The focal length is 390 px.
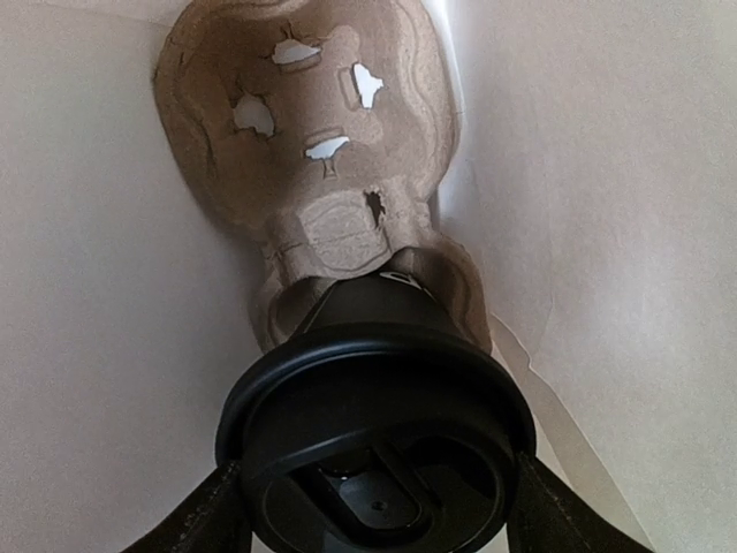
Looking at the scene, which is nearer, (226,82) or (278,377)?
(278,377)

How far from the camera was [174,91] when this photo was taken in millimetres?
118

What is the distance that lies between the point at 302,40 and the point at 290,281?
0.094 meters

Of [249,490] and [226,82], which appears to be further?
[226,82]

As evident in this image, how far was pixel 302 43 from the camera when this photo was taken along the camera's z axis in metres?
0.119

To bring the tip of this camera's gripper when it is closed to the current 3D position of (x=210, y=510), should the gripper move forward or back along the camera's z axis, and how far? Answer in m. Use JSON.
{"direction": "back", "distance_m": 0.028}

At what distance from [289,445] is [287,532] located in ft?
0.096

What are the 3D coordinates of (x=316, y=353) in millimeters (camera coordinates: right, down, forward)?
(-13, 17, 83)

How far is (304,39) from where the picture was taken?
11.8cm

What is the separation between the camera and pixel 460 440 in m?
0.073

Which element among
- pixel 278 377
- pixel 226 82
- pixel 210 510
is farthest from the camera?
pixel 226 82

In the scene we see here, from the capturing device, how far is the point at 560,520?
0.060m

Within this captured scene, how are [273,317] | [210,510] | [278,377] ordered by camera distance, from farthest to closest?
[273,317] → [278,377] → [210,510]

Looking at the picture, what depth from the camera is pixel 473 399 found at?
82 millimetres

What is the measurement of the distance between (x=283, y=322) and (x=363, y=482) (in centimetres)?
9.9

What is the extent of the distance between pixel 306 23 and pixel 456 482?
5.64 inches

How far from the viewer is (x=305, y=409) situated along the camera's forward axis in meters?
0.076

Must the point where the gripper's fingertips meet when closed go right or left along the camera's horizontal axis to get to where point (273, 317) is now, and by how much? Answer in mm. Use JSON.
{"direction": "left", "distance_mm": 45}

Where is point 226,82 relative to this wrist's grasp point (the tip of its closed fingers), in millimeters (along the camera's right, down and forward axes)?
(-55, -124, 31)

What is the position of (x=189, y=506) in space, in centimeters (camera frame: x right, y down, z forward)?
(-3.7, 4.7, 6.3)

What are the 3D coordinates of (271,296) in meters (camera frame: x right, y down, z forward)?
(-0.043, 0.010, 0.161)

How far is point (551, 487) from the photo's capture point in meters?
0.067

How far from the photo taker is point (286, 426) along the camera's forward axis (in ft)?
0.245

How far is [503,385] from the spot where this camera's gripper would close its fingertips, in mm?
41
